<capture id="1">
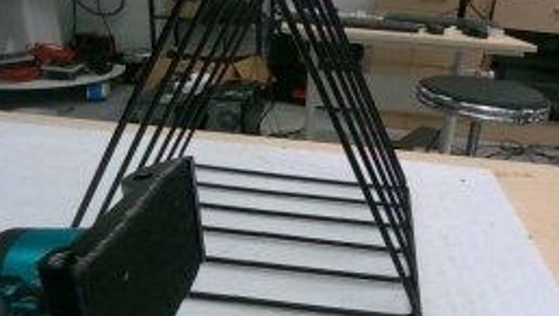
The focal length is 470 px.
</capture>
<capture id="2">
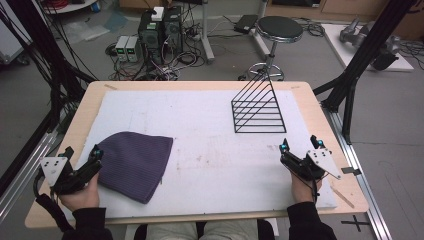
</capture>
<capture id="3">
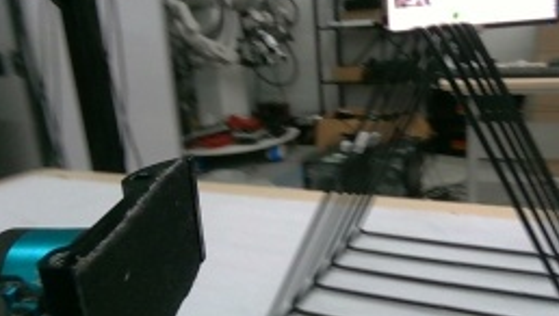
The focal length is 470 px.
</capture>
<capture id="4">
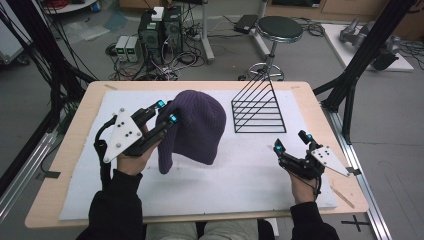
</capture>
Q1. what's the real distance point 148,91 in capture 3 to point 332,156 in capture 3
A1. 1057 millimetres

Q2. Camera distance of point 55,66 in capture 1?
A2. 2808 millimetres

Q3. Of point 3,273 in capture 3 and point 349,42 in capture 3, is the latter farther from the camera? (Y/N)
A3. Y

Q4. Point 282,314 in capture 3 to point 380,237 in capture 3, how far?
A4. 139 millimetres

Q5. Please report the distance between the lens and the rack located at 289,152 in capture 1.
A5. 443 millimetres

